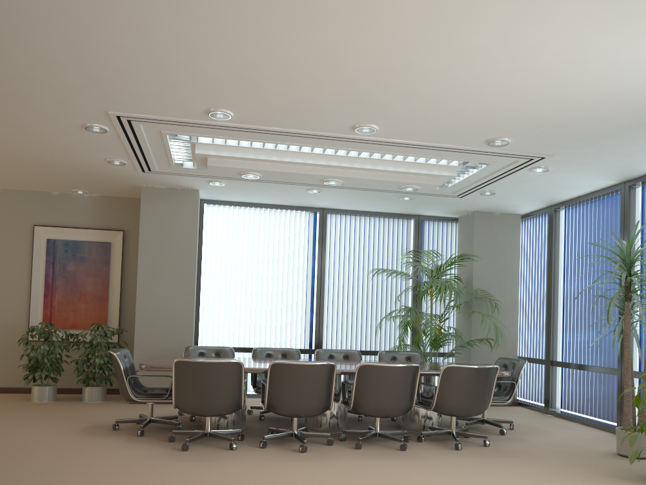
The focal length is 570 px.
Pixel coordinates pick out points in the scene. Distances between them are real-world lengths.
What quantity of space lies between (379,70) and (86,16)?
6.39ft

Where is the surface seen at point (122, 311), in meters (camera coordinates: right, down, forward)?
(-3.09, 1.06, 8.69)

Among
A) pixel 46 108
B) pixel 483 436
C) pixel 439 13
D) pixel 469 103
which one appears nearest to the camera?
pixel 439 13

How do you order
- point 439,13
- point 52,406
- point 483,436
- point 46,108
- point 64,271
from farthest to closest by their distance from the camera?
point 64,271 > point 52,406 > point 483,436 > point 46,108 > point 439,13

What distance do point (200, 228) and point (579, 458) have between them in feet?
19.8

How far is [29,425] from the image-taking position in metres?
5.97

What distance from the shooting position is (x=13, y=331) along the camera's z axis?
8.36m

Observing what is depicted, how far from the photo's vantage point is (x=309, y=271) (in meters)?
9.17

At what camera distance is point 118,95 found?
15.9 feet

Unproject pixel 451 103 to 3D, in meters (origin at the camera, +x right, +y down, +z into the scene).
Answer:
(1.04, -1.12, 4.77)

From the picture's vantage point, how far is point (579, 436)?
6439mm

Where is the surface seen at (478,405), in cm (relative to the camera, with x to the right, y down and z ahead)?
(158, 165, 563)

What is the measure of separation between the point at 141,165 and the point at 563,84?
15.7 ft

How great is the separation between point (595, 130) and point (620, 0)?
221 centimetres

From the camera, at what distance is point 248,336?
883cm

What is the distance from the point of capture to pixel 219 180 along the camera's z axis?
764 centimetres

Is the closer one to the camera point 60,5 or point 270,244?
point 60,5

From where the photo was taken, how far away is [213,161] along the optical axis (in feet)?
20.4

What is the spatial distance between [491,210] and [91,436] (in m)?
6.46

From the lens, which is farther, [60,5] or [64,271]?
[64,271]

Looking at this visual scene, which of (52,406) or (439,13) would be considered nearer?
(439,13)

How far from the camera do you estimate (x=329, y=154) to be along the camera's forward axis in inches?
249

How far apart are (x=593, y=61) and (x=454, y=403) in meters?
3.27
